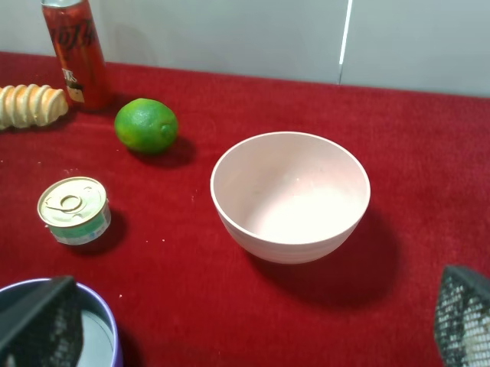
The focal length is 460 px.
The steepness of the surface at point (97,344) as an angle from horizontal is 6 degrees.
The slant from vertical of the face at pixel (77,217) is 87 degrees.
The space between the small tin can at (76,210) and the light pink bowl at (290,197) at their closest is 10.9cm.
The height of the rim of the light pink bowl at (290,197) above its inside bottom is 6.6cm.
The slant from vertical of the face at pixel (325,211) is 59 degrees.
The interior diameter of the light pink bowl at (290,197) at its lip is 14.1cm.
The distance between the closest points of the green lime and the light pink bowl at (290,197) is 10.1cm.
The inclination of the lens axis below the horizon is 45 degrees.
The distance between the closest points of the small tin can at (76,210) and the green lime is 7.1cm.
